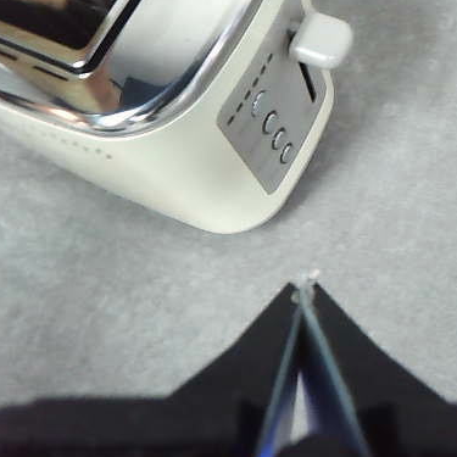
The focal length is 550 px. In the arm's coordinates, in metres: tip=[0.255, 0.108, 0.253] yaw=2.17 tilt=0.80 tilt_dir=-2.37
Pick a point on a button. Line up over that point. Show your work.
Button: at (321, 42)
Spot straight below the gripper: (374, 391)
Offset right in the picture ≈ -0.013 m
Offset up in the picture ≈ 0.158 m
Picture right, in the arm's axes = (cos(yaw), sin(yaw)) = (cos(2.17), sin(2.17)) = (-0.564, 0.826)
Picture up, in the arm's axes = (-sin(yaw), cos(yaw)) = (-0.826, -0.564)
Move = offset right × picture right + offset up × picture up = -0.013 × (-0.564, 0.826) + 0.158 × (-0.826, -0.564) = (-0.123, -0.100) m
New position = tip + move = (0.255, 0.108) + (-0.123, -0.100) = (0.132, 0.008) m
Length of the move = √((-0.123)² + (-0.100)²) = 0.159 m
Lined up before moving (within 0.02 m)? 0.159 ≥ 0.02, so no
